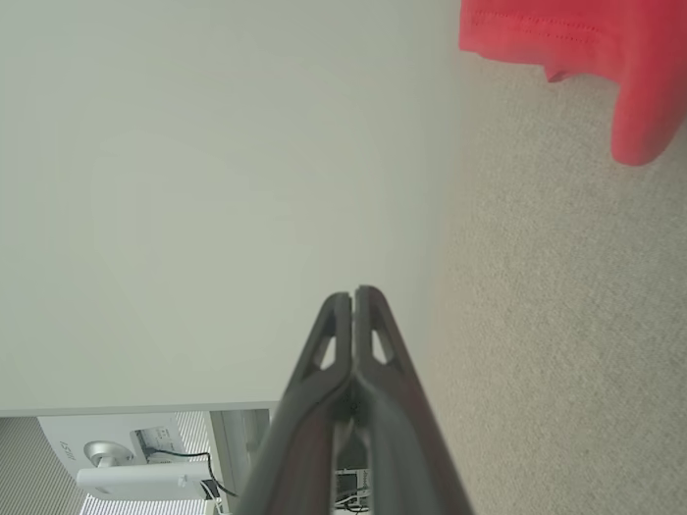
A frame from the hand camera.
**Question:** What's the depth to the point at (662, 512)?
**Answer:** 0.172 m.

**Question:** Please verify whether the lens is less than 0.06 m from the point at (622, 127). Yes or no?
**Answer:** No.

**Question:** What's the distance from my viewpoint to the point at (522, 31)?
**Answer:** 0.197 m.

